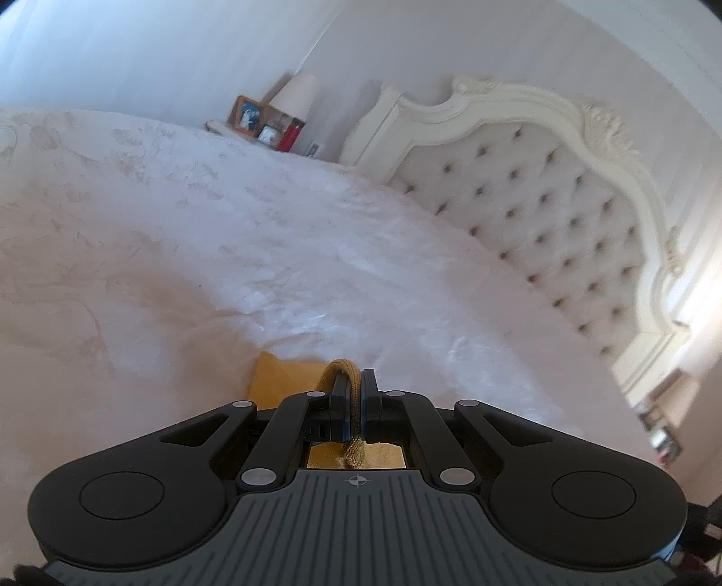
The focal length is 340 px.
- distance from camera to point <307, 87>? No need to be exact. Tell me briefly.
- Point <307, 87> has a depth from the camera of 124 cm.
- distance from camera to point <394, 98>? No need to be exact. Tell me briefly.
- Point <394, 98> has a depth from the camera of 123 cm.
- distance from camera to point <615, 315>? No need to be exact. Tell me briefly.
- Point <615, 315> has a depth from the camera of 108 cm.
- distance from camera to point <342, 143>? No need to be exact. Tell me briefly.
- Point <342, 143> has a depth from the camera of 139 cm.
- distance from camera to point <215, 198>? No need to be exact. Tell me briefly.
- Point <215, 198> has a depth from the camera of 42 cm.
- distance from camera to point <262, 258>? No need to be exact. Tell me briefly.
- Point <262, 258> has a depth from the camera of 38 cm.
